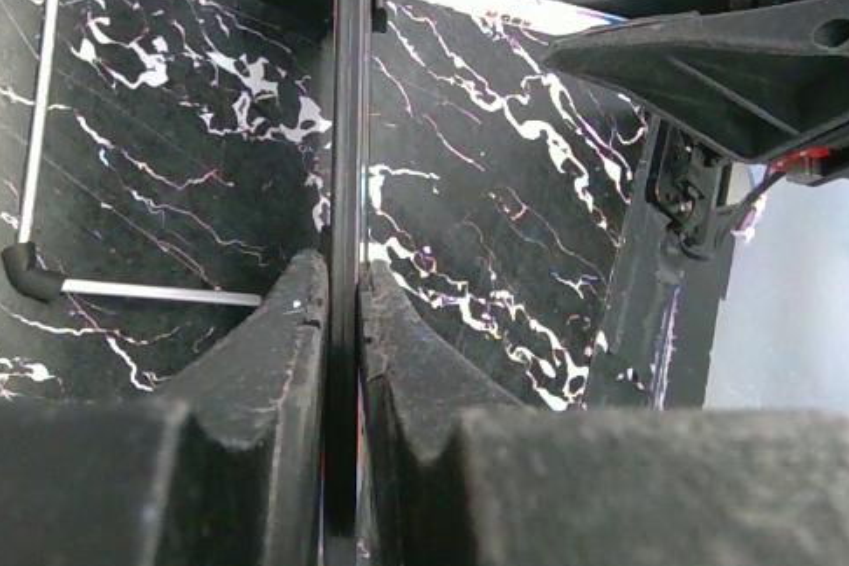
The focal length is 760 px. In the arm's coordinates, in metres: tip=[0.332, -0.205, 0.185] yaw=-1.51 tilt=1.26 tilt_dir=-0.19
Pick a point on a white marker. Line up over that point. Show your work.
White marker: pixel (488, 2)
Where the gripper would land: (61, 334)
Error right in the picture ≈ 0.071 m
Error up in the picture ≈ 0.094 m
Picture right, in the arm's axes = (cos(yaw), sin(yaw)) = (cos(-1.51), sin(-1.51)) = (0.061, -0.998)
Picture up, in the arm's axes = (-sin(yaw), cos(yaw)) = (0.998, 0.061)
Move = error right × picture right + error up × picture up = 0.071 × (0.061, -0.998) + 0.094 × (0.998, 0.061) = (0.098, -0.065) m
Target = tip + move = (0.332, -0.205) + (0.098, -0.065) = (0.430, -0.270) m
Length of the move = √(0.098² + (-0.065)²) = 0.118 m
Lined up already (within 0.02 m)? 0.118 ≥ 0.02, so no
